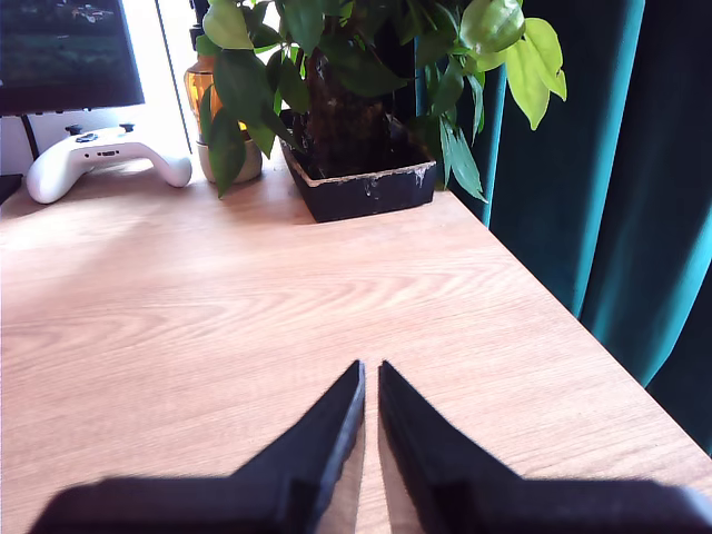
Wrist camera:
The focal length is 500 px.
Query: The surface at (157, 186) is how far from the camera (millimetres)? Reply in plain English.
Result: The distance from the camera to the surface at (157, 186) is 527 mm.
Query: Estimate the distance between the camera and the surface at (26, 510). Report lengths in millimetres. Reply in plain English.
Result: Looking through the camera, the surface at (26, 510) is about 234 mm away.
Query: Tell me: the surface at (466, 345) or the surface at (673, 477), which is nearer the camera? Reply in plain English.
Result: In the comparison between the surface at (466, 345) and the surface at (673, 477), the closer to the camera is the surface at (673, 477).
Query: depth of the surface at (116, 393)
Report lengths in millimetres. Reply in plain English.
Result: The estimated depth of the surface at (116, 393) from the camera is 293 mm.
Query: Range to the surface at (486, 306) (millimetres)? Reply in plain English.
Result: The surface at (486, 306) lies at roughly 350 mm from the camera.
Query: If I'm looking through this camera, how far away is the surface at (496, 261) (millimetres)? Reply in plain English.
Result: The surface at (496, 261) is at a depth of 395 mm.
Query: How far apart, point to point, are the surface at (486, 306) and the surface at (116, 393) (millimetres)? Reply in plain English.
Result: Straight-line distance, the surface at (486, 306) to the surface at (116, 393): 239 mm.
